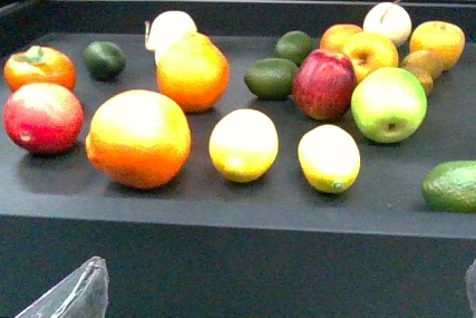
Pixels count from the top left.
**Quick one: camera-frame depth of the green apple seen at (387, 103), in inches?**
approx. 19.5in

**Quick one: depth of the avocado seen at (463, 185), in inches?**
approx. 14.7in

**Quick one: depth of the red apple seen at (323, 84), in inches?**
approx. 21.3in

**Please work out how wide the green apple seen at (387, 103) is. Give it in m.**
approx. 0.092m

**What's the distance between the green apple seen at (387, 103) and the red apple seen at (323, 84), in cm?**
approx. 8.4cm

